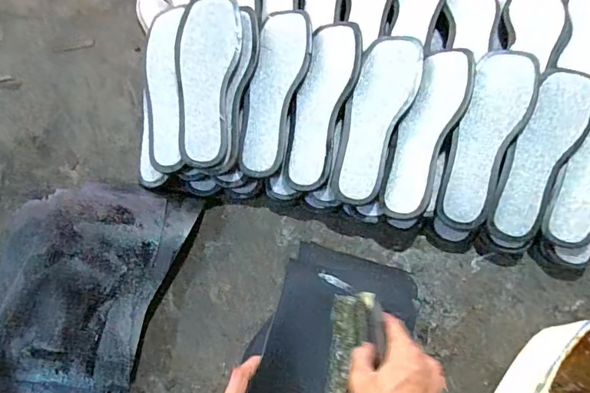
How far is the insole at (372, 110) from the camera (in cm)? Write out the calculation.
Endpoints: (405, 37), (343, 203)
Physical size ≈ 23.8 cm
Size in pixels = √((405 - 343)² + (203 - 37)²) = 177 px
Focal length ≈ 440 px
Distance = focal length × physical size / size in pixels = 440 × 23.8 / 177 = 59.2 cm
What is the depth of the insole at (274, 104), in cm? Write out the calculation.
Endpoints: (293, 11), (258, 179)
Physical size ≈ 23.9 cm
Size in pixels = √((293 - 258)² + (179 - 11)²) = 172 px
Distance = focal length × physical size / size in pixels = 440 × 23.9 / 172 = 61.1 cm
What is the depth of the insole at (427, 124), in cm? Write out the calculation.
Endpoints: (457, 50), (393, 219)
Physical size ≈ 23.8 cm
Size in pixels = √((457 - 393)² + (219 - 50)²) = 181 px
Distance = focal length × physical size / size in pixels = 440 × 23.8 / 181 = 57.9 cm
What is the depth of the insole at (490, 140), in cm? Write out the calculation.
Endpoints: (516, 53), (456, 233)
Physical size ≈ 24.7 cm
Size in pixels = √((516 - 456)² + (233 - 53)²) = 190 px
Distance = focal length × physical size / size in pixels = 440 × 24.7 / 190 = 57.2 cm
